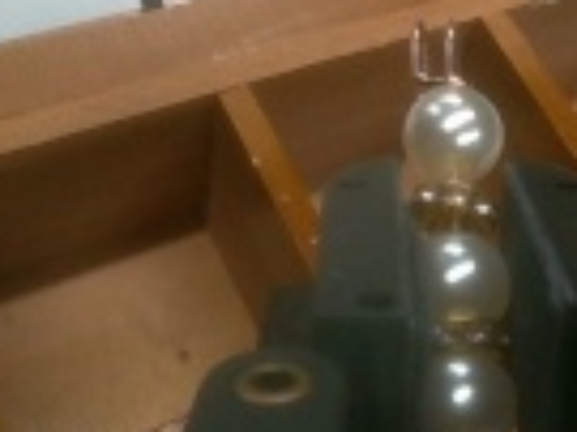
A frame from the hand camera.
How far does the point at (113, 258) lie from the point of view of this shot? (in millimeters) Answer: 213 millimeters
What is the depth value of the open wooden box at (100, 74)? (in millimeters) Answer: 181 millimeters
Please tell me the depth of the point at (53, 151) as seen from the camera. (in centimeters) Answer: 17.4 centimeters
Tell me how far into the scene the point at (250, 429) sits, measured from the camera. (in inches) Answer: 2.7 inches
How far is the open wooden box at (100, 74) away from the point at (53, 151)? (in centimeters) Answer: 1.8 centimeters
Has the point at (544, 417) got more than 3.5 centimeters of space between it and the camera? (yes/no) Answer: yes
